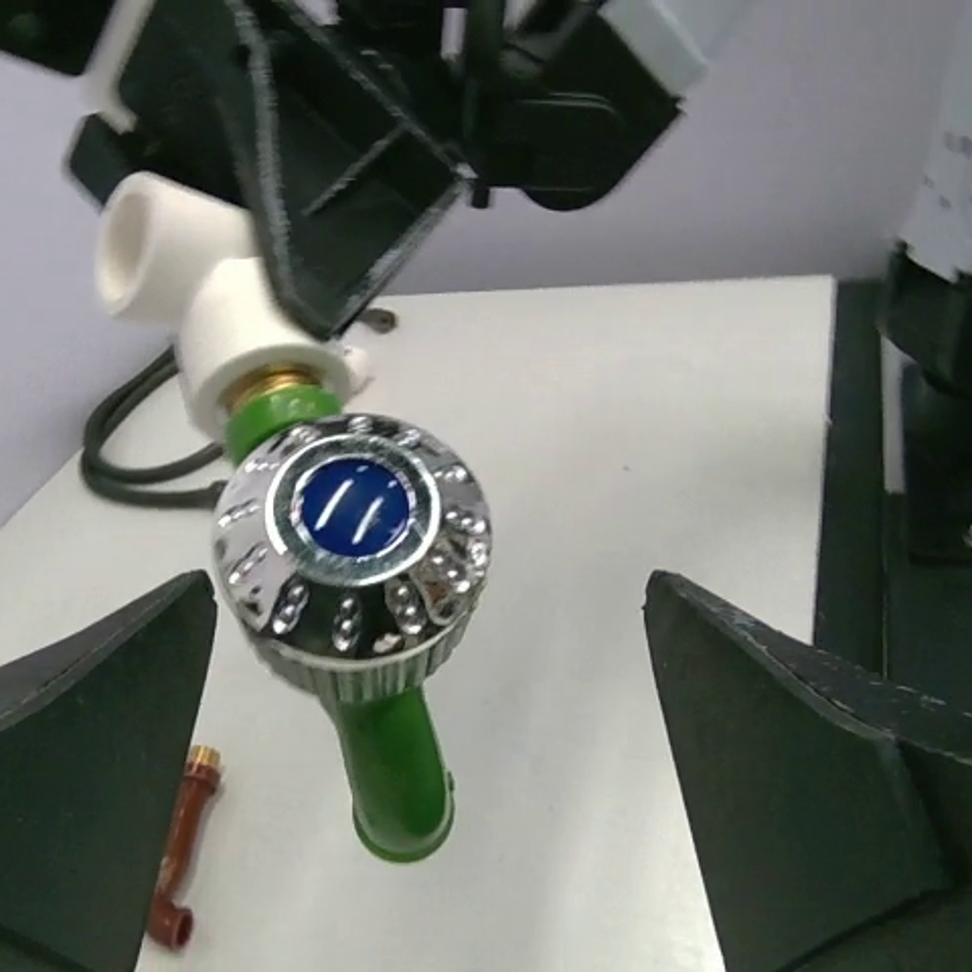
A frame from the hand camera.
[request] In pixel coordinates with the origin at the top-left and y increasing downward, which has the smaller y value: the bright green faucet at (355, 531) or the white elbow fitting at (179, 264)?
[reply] the white elbow fitting
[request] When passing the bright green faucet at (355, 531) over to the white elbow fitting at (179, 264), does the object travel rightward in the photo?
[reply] no
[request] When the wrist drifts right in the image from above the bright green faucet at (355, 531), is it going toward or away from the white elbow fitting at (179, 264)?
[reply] away from
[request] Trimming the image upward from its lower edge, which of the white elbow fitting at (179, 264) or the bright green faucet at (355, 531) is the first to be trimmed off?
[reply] the bright green faucet
